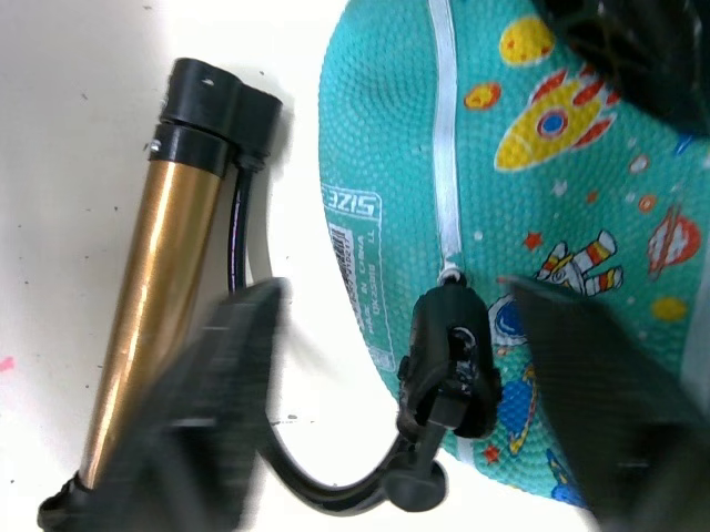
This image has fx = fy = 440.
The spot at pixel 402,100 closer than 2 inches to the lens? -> no
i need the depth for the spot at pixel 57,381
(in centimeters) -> 18.6 centimeters
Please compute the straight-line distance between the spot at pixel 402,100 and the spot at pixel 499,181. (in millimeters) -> 33 millimeters
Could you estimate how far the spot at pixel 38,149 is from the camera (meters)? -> 0.181 meters
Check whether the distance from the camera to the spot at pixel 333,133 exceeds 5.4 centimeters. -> yes
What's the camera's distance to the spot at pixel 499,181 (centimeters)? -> 10.4 centimeters
